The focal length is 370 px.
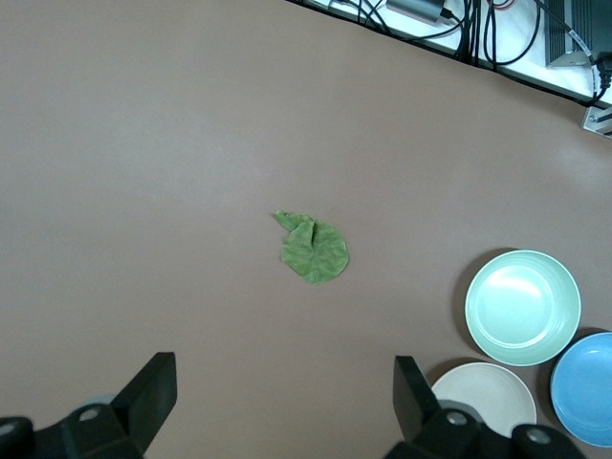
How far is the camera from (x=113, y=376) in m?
0.643

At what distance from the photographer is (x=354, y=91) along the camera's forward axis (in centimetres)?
64.3

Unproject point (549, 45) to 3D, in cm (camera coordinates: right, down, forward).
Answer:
(41.7, -32.7, 63.7)

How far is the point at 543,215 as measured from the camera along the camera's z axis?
2.129ft

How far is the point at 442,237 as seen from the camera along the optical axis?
2.123 feet

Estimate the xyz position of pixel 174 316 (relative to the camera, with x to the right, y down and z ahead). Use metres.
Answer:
(-0.234, 0.145, 0.643)

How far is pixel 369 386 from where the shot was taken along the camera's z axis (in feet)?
2.126

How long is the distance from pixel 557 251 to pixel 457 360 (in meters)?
0.262

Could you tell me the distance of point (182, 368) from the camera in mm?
644

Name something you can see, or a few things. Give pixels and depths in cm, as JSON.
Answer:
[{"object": "dark green lettuce", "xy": [316, 251], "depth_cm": 63.9}, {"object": "pale mint-green plate", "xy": [522, 309], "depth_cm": 63.9}, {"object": "beige plate", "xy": [483, 406], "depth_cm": 63.8}]

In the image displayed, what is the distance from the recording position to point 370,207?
0.645 meters

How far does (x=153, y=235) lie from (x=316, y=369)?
0.368 metres

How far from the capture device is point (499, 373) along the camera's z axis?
0.633 metres

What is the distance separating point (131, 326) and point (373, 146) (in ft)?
1.722

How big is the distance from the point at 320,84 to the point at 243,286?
375mm
